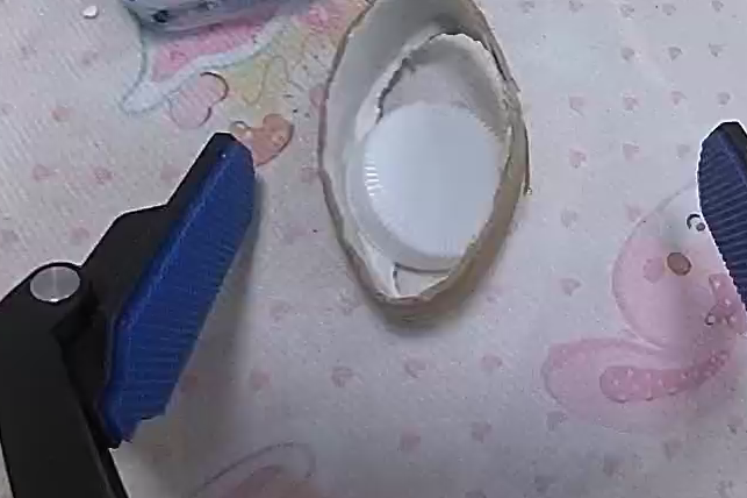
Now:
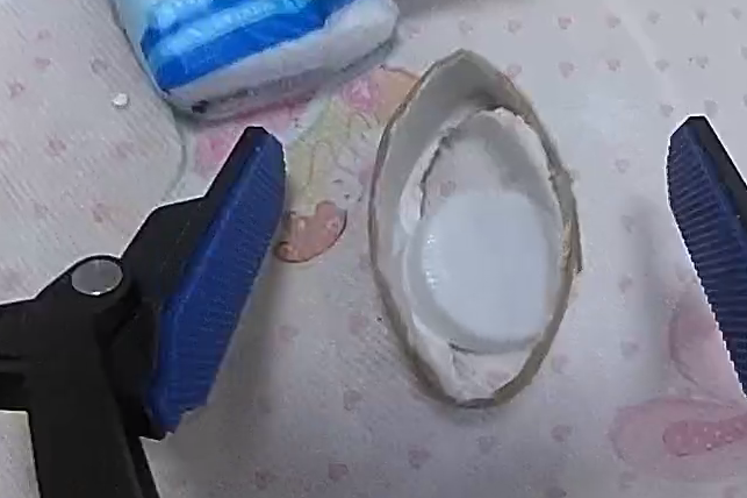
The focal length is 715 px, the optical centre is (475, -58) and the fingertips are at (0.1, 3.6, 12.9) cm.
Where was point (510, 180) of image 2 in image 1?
[462, 99]
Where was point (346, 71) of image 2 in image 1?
out of view
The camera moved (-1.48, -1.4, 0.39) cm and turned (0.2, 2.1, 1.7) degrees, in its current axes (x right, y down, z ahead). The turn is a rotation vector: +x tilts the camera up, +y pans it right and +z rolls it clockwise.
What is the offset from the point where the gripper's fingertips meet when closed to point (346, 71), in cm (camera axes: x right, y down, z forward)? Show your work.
In image 1: out of view, so can't triangulate
Depth ≈ 14.8 cm
Right of the camera = (x − centre x) × depth / focal length = (346 − 475) × 14.8 / 715 = -2.7 cm
Down from the camera = (y − centre y) × depth / focal length = (71 − (-58)) × 14.8 / 715 = 2.7 cm
From the fingertips = (right, down, depth) − fingertips = (-2.7, 2.7, 14.8) − (0.1, 3.6, 12.9) = (-2.8, -0.9, 1.9) cm
Between the fingers? no
